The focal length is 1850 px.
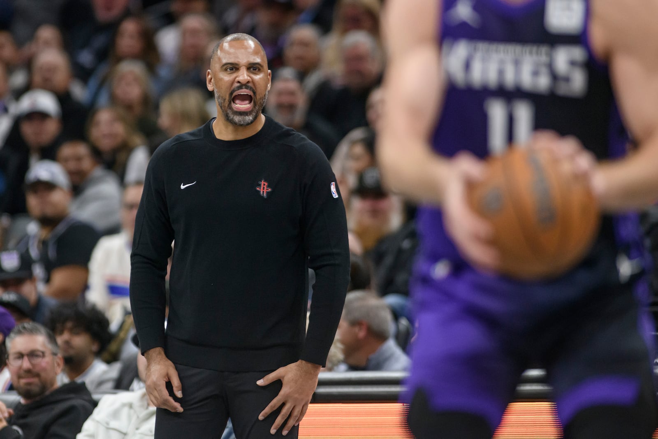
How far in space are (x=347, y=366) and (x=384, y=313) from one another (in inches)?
18.0

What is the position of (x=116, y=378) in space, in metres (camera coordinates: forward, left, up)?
(11.61, 1.33, -0.99)

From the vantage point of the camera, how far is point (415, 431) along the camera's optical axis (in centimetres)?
416

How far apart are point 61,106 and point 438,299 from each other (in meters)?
16.5

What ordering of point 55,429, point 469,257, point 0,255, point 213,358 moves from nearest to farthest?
point 469,257 < point 213,358 < point 55,429 < point 0,255

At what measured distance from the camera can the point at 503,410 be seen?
415cm

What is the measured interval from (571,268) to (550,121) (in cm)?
35

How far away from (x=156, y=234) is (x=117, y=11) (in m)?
17.1

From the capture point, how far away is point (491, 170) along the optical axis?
3.68 meters

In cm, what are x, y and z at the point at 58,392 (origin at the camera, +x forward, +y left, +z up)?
(997, 146, -93)

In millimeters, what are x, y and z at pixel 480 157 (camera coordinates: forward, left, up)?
(4312, -352, 144)

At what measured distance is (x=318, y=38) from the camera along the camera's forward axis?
798 inches

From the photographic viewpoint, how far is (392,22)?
438 cm

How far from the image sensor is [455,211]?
3.63 metres

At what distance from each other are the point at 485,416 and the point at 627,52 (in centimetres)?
85

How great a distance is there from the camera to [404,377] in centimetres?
884

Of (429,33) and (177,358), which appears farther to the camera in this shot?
(177,358)

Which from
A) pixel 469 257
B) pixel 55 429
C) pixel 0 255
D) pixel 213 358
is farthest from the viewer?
pixel 0 255

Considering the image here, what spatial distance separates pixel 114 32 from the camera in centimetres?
2233

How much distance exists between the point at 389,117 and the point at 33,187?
38.7 feet

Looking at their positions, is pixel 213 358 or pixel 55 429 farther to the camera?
pixel 55 429

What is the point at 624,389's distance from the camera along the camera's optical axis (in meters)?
3.93
